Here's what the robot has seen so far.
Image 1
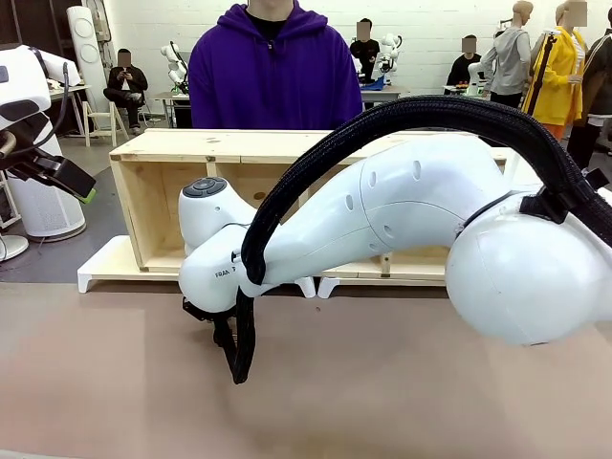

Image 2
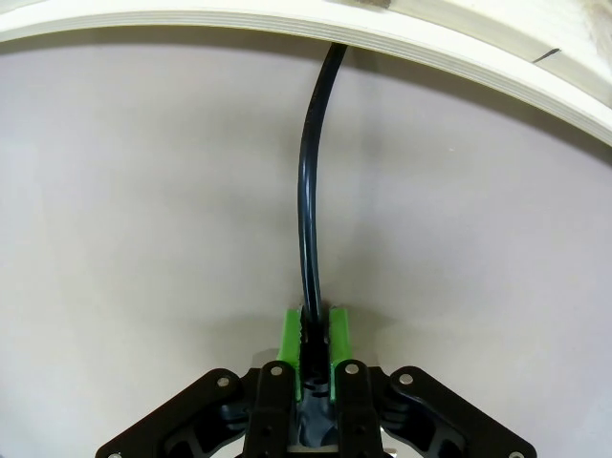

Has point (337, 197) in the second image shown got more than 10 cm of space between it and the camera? yes
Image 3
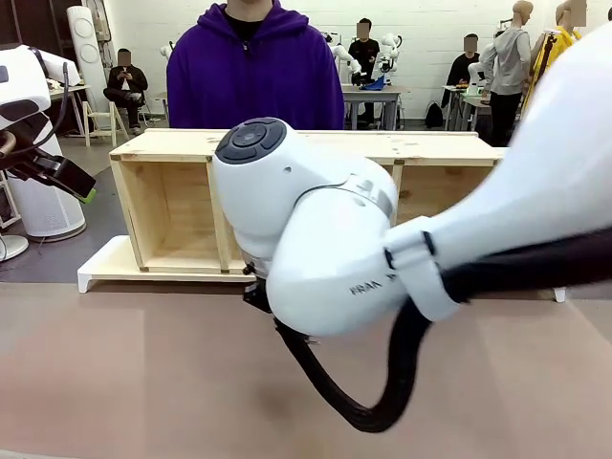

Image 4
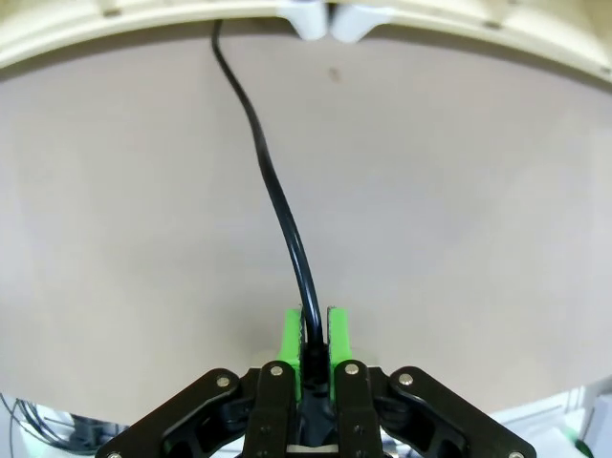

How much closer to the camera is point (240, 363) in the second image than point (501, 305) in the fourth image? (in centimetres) 14.8 cm
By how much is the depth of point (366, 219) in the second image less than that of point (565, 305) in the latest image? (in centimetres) 16.9 cm
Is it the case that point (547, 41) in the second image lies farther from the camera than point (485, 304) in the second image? no
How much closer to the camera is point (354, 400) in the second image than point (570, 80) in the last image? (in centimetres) 24.3 cm
